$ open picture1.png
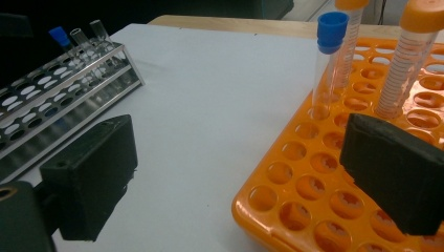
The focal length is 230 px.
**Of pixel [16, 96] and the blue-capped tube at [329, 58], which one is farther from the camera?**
pixel [16, 96]

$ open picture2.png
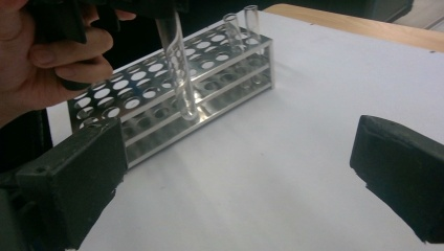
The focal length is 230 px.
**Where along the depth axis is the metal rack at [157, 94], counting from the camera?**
240 mm

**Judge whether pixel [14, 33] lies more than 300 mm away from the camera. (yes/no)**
no

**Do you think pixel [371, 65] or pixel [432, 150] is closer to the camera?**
pixel [432, 150]

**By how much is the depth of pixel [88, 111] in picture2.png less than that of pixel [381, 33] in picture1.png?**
127 mm

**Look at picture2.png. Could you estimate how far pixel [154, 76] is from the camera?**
266 mm

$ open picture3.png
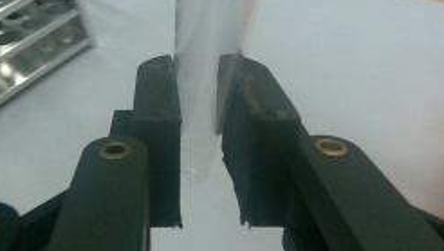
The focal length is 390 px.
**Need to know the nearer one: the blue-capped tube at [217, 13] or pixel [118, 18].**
the blue-capped tube at [217, 13]

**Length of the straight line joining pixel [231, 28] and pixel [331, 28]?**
281 mm

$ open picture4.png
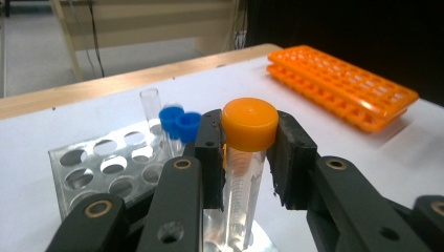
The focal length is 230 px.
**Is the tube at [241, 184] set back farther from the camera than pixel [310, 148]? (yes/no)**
yes

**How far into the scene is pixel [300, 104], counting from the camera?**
407 mm

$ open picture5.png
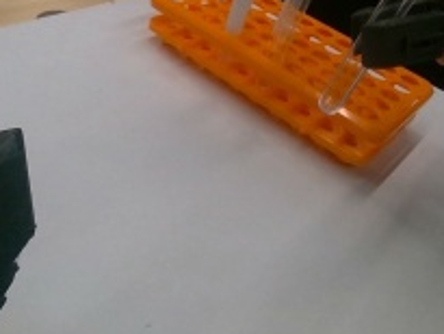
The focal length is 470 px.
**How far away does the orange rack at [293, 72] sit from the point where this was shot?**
370 mm

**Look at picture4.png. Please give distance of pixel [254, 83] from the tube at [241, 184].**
374 mm

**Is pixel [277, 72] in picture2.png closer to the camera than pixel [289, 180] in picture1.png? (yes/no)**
no

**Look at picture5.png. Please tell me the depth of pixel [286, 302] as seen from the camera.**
268 mm

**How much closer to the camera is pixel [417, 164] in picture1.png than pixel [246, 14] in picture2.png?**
200 mm

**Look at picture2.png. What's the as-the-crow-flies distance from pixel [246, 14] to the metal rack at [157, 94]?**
138 mm

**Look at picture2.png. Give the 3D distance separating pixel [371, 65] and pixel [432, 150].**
315 mm

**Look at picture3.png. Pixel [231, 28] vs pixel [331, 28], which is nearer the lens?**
pixel [231, 28]

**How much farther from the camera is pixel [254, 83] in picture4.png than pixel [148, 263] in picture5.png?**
192 mm

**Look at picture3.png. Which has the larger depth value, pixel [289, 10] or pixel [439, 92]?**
pixel [289, 10]

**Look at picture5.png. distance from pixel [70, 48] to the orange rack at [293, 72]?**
194 mm

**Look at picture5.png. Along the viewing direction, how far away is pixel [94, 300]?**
239 mm

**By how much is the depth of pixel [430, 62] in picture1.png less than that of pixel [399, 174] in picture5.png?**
182 mm

